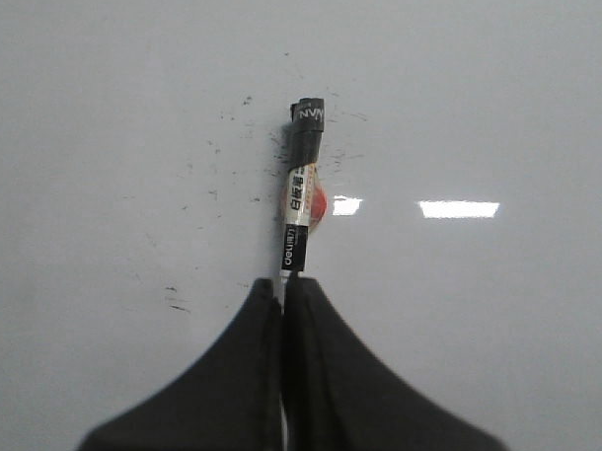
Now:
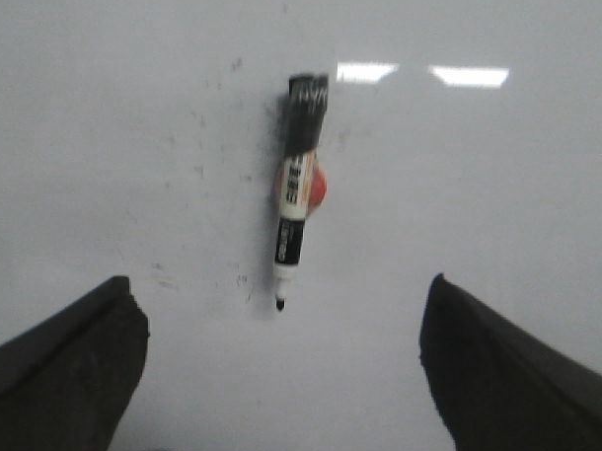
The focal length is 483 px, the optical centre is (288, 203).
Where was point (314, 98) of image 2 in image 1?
[312, 115]
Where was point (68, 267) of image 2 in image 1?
[87, 292]
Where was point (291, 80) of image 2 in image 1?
[292, 106]
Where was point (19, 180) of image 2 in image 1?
[51, 209]
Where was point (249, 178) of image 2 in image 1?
[257, 199]
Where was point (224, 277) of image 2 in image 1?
[235, 297]
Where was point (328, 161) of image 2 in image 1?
[329, 181]
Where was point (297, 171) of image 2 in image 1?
[300, 179]
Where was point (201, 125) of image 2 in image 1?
[215, 154]
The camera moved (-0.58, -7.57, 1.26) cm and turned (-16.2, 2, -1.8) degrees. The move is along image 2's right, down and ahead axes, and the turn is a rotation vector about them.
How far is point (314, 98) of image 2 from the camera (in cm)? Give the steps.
Match in image 1: (312, 115)
Lens distortion: small
Without the rotation = (312, 115) rotated by (16.2, -2, 1.8) degrees = (302, -37)
Disparity in y = -37 - 98 = -135 px
Pixels from centre = -37 - 203 = -240 px
Depth = (focal length · move down - pixels from centre · move ahead) / disparity = (483 · (-7.57) - (-240) · 1.26) / (-135) = (-3656.31 - (-302.4)) / (-135) = -3353.91 / (-135) = 24.8 cm
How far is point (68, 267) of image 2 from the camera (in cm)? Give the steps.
Match in image 1: (87, 292)
Lens distortion: small
Without the rotation = (87, 292) rotated by (16.2, -2, 1.8) degrees = (68, 148)
Disparity in y = 148 - 267 = -119 px
Pixels from centre = 148 - 203 = -55 px
Depth = (focal length · move down - pixels from centre · move ahead) / disparity = (483 · (-7.57) - (-55) · 1.26) / (-119) = (-3656.31 - (-69.3)) / (-119) = -3587.01 / (-119) = 30.1 cm
